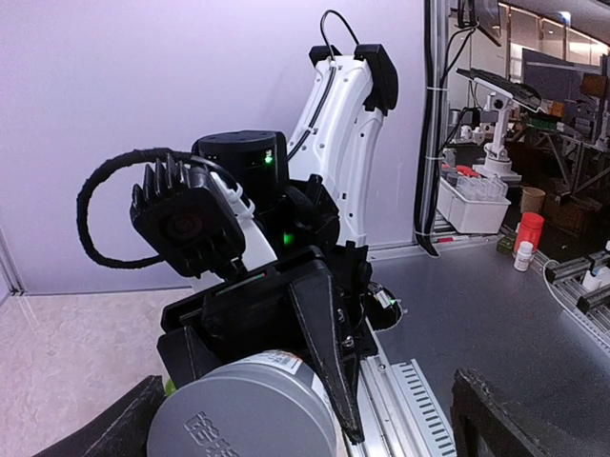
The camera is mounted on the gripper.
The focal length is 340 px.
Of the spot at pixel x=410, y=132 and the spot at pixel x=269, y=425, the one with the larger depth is the spot at pixel x=410, y=132.
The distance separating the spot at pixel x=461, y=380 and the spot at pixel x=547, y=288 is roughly 0.665 metres.
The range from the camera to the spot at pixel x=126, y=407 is 0.072 metres.
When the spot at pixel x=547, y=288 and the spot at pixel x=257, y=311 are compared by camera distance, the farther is the spot at pixel x=547, y=288.
